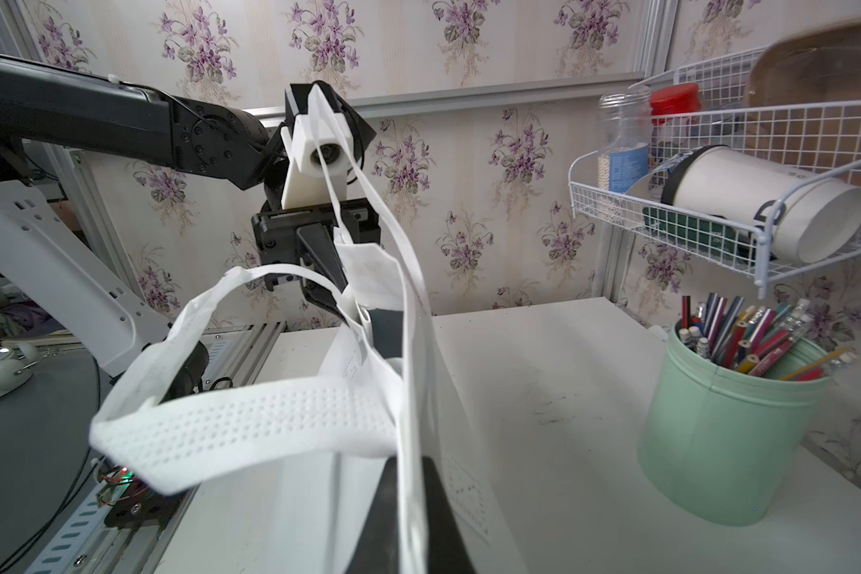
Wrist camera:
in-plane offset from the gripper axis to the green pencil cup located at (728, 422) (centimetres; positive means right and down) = 27.1, 12.8
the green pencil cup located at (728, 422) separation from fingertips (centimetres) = 33.0
